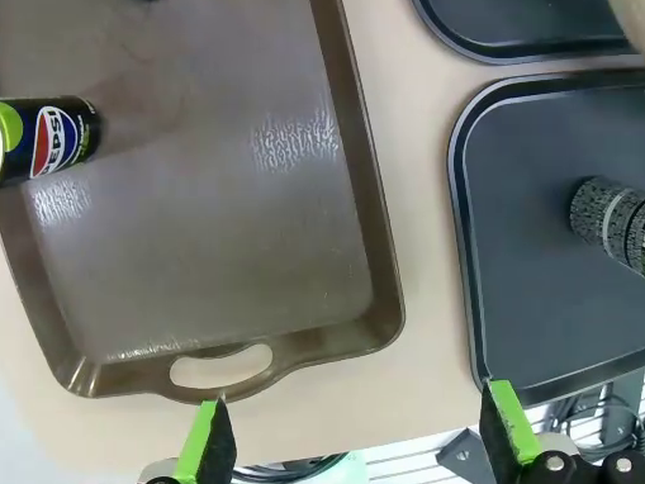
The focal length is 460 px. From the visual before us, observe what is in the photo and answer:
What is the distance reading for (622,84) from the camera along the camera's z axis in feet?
0.951

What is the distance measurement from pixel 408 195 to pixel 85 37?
26.0 cm

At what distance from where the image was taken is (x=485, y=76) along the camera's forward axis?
0.960 ft

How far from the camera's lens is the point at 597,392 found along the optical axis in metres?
0.522

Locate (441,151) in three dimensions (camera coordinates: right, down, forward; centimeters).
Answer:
(8.2, -6.3, 30.7)

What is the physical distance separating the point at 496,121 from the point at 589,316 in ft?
0.605

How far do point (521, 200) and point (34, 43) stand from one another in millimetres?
384

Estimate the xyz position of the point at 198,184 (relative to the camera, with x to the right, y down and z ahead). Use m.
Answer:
(-0.086, -0.040, 0.309)

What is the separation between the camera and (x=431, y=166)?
1.016 ft

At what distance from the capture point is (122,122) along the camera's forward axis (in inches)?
11.65

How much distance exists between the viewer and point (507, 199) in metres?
0.314

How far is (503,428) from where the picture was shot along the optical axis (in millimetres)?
98

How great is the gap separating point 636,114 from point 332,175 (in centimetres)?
24.9

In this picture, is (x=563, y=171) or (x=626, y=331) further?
(x=626, y=331)

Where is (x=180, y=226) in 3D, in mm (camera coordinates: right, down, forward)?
(-101, -12, 317)

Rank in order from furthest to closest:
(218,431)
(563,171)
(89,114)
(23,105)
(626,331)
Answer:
(626,331), (563,171), (89,114), (23,105), (218,431)

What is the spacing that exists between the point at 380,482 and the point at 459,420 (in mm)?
269

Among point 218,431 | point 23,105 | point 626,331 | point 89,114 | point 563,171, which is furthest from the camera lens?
point 626,331

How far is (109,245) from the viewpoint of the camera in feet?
1.050

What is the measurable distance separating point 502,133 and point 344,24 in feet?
0.434

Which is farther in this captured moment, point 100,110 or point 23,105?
point 100,110

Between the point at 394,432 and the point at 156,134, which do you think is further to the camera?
the point at 394,432

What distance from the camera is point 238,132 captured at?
0.300 m
